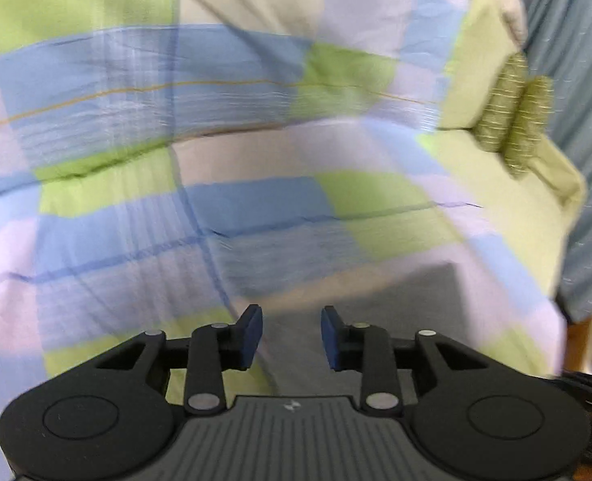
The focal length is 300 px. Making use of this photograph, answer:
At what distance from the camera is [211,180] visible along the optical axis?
30.7 centimetres

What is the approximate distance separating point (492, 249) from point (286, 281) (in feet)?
1.092

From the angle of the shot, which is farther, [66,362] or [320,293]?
[320,293]

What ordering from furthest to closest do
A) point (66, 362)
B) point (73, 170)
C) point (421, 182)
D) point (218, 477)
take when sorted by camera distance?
point (421, 182), point (73, 170), point (66, 362), point (218, 477)

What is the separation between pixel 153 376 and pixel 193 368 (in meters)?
0.013

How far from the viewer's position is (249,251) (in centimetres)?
26.9

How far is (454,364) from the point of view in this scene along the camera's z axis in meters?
0.077

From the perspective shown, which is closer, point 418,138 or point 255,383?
point 255,383

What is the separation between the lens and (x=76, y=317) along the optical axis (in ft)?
0.603

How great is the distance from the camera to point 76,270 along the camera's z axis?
0.675 feet

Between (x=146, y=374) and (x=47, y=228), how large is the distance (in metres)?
0.253

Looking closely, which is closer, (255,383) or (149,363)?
(149,363)

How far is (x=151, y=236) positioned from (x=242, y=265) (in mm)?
88

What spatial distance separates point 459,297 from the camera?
30.2 cm

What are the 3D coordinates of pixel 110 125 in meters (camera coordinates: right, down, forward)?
(-0.191, -0.119, 0.251)

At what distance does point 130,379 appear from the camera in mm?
62

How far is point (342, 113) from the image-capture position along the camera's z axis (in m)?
0.433

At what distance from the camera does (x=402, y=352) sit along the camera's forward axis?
0.288ft

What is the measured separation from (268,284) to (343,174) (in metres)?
0.193

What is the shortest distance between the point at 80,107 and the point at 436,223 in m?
0.444

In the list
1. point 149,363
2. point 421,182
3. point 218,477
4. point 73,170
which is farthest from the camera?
point 421,182

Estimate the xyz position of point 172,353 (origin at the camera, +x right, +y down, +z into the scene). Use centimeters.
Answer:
(-3.9, 3.6, 8.5)

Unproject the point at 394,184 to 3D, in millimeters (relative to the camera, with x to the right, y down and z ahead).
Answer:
(137, -77, 398)
